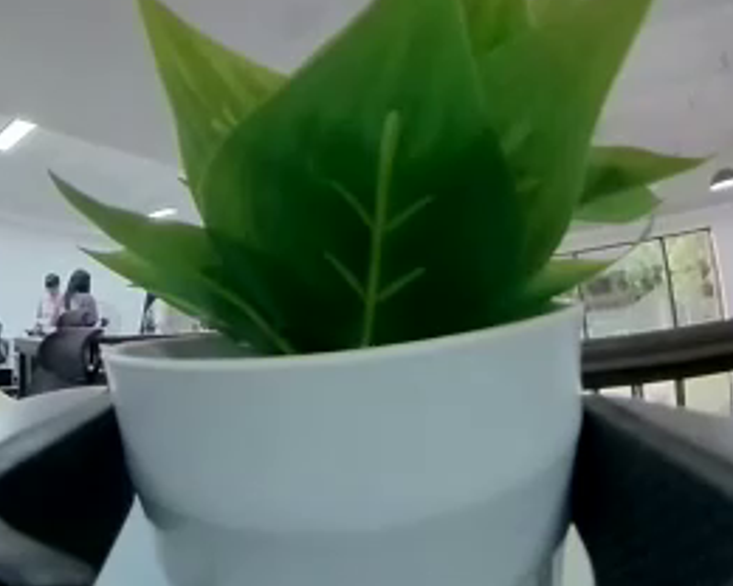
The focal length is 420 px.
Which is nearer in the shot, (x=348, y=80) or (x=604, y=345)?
(x=348, y=80)

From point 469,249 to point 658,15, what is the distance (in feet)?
15.546

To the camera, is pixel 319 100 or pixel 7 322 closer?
pixel 319 100

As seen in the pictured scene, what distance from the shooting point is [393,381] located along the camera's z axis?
2.61 inches

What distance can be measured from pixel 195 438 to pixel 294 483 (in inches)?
0.73

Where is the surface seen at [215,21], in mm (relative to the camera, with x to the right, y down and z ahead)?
(-1162, -2022, 2669)

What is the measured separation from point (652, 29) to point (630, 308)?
14.877ft

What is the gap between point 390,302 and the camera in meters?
0.097

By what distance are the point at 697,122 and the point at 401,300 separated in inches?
274.49

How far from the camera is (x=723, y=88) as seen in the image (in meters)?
3.976

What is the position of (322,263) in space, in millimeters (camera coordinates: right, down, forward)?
(-10, -6, 94)

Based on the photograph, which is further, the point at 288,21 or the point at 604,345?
the point at 288,21

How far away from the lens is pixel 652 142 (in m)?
5.490

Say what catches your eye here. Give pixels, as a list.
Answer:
- white pot (353, 539)

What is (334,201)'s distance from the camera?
8.6cm

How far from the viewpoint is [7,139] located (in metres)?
3.247

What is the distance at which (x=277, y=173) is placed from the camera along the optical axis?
8.4 centimetres

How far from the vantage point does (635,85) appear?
412.7 cm
